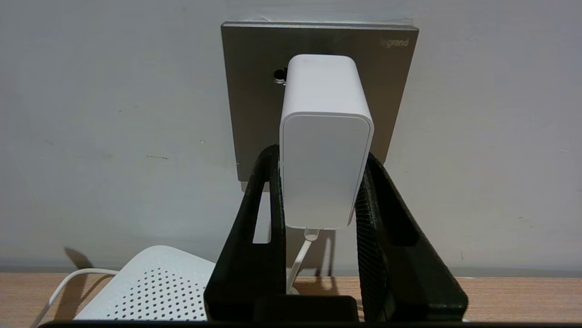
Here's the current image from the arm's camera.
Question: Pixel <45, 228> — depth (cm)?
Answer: 20.9

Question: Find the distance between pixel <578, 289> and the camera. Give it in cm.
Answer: 23.4

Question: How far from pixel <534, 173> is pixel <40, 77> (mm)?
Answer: 305

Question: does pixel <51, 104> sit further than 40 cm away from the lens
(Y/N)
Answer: N

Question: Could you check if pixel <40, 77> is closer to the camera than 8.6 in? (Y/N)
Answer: Y

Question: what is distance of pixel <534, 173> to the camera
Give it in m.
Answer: 0.201

